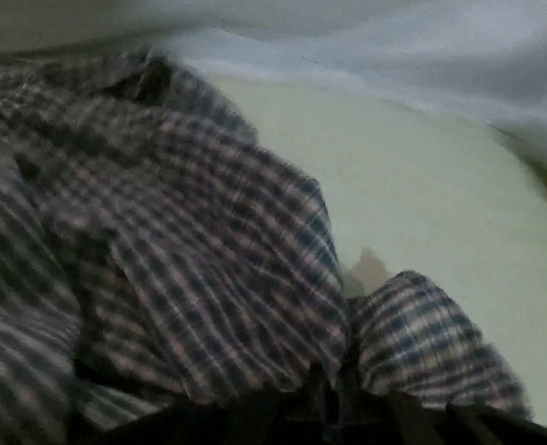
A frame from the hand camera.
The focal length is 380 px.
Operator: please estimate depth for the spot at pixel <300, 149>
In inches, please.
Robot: Roughly 12.1 inches
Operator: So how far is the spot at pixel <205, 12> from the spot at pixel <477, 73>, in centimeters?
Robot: Roughly 31.4 centimeters
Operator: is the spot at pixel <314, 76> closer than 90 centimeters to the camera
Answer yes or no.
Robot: Yes
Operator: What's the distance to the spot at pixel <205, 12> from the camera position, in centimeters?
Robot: Roughly 34.7 centimeters
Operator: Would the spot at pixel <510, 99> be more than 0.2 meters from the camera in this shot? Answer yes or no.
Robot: Yes
